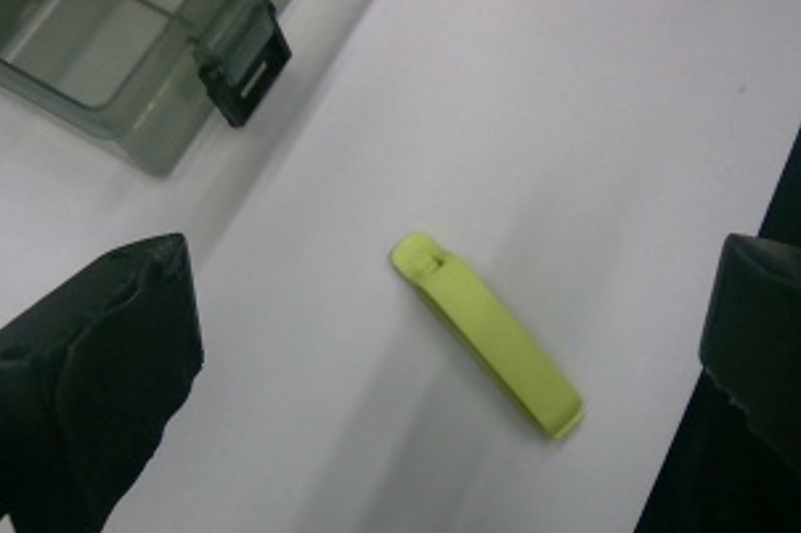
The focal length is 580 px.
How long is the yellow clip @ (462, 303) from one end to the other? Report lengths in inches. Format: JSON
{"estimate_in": 2.7}
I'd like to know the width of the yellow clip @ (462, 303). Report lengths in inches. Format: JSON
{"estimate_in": 0.6}
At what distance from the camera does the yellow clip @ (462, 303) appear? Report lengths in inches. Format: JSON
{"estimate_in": 6.0}
